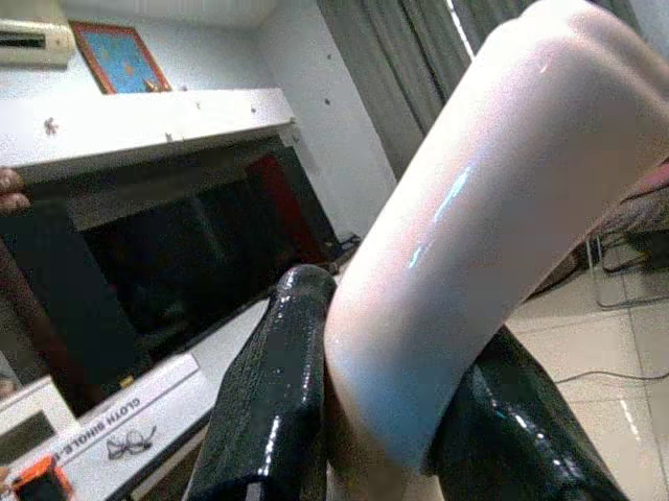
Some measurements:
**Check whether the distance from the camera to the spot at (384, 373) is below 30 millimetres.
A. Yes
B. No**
B. No

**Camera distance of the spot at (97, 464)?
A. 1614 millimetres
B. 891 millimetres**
B. 891 millimetres

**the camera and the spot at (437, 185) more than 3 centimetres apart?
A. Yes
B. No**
A. Yes

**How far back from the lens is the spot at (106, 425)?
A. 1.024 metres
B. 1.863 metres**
A. 1.024 metres

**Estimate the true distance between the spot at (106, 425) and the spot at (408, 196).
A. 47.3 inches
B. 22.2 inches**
A. 47.3 inches

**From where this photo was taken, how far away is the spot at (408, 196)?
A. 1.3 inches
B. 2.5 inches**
B. 2.5 inches

